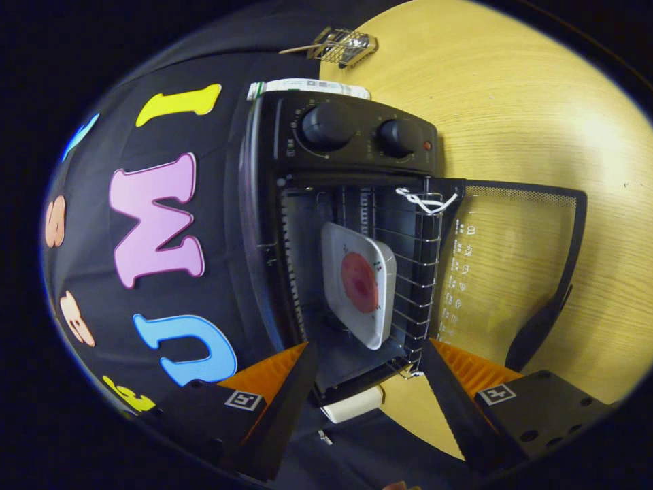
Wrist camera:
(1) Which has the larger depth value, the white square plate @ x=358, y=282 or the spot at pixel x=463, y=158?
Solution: white square plate @ x=358, y=282
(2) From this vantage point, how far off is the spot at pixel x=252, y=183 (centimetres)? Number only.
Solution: 12.1
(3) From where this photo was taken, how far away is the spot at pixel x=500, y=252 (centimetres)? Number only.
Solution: 16.1
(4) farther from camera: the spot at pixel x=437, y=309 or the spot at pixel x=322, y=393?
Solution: spot at pixel x=437, y=309
